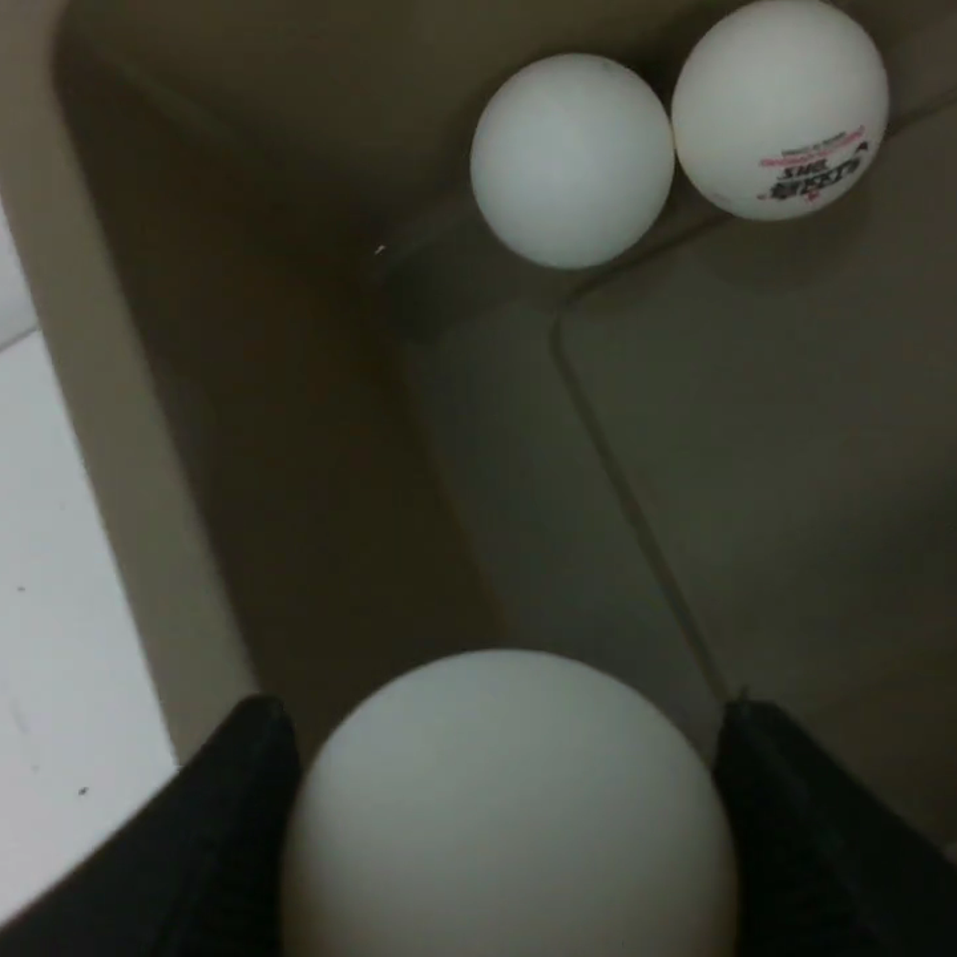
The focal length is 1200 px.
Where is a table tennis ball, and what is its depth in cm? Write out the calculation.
Location: (509, 828)
Opposite edges: (297, 804), (719, 804)
Span in pixels = 719 − 297 = 422 px
Physical span ≈ 3.4 cm
Depth = focal length × physical span ÷ span in pixels = 1200 × 3.4 ÷ 422 = 9.7 cm
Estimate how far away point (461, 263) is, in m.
0.27
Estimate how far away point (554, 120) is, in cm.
23.0
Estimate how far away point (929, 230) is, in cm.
24.5
